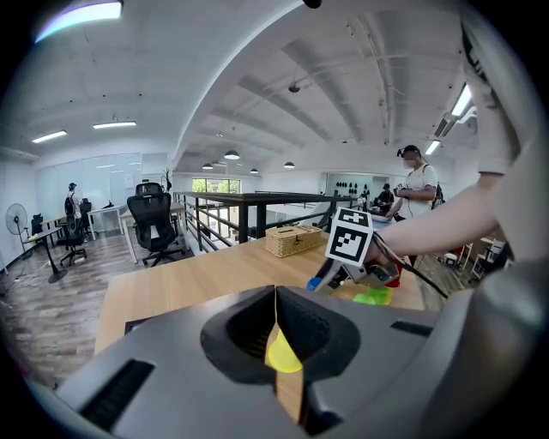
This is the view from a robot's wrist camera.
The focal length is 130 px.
From where the picture was taken, the point at <381, 243> is about 18.6cm away.
Of the point at <328, 246> and the point at <247, 243>, the lower depth value goes to the point at <328, 246>.
Measured in 3D, the distance from the point at <220, 290> to the point at <247, 243> is 35.7cm.
Looking through the camera, the point at <331, 211> is about 189.7cm away.
